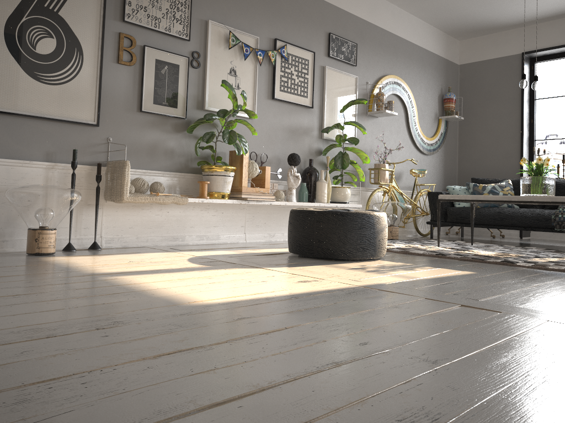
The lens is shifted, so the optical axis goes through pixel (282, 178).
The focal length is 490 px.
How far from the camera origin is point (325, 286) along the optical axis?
7.46ft

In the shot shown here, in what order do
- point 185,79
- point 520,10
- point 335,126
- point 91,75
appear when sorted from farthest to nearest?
point 520,10 > point 335,126 > point 185,79 > point 91,75

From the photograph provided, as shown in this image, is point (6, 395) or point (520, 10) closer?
point (6, 395)

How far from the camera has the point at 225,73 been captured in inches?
172

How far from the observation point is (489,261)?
3493 millimetres

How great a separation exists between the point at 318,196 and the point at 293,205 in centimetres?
42

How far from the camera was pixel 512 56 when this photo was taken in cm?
702

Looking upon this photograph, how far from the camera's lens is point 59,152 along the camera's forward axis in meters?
3.39

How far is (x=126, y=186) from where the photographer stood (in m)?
3.40

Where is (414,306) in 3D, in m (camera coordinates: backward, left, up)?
(-1.88, -0.51, -0.50)

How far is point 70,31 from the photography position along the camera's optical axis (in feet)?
11.3

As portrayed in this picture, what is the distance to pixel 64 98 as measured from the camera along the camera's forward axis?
11.1 feet

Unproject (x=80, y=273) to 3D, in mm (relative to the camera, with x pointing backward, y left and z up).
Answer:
(-2376, 984, -464)

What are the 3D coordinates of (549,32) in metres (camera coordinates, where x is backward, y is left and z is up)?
(-6.68, -3.66, 1.99)

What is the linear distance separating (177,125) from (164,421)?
11.1 feet

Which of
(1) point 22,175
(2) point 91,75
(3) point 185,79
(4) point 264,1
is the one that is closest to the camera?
(1) point 22,175

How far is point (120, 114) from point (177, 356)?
285cm

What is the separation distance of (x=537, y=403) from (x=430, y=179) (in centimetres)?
619

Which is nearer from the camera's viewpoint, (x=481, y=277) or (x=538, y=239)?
(x=481, y=277)

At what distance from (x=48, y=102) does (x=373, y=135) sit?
3.81 meters

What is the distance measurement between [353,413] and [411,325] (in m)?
0.74

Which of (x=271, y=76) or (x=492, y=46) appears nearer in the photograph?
(x=271, y=76)

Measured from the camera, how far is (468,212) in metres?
5.61
